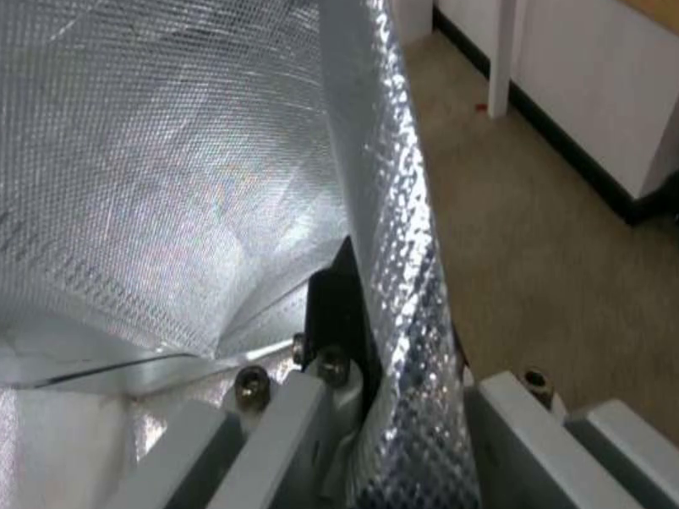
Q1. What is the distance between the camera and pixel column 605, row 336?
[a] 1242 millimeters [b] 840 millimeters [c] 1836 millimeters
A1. [b]

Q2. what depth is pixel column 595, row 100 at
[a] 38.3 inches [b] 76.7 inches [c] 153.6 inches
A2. [a]

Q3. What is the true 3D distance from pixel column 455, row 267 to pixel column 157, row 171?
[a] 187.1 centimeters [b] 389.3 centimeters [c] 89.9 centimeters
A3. [c]

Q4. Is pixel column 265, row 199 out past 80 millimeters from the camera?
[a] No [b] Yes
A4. [b]

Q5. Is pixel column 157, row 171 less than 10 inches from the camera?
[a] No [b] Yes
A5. [b]

